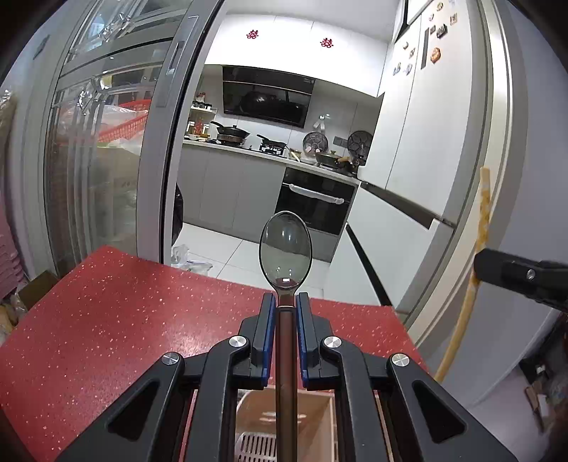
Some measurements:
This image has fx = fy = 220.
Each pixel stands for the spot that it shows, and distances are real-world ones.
What's the distance between pixel [472, 221] and pixel [346, 65]?
Answer: 1857 millimetres.
I'd like the distance from the camera to pixel [308, 224].
Answer: 1870 millimetres.
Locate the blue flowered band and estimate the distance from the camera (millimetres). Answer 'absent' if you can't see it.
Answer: absent
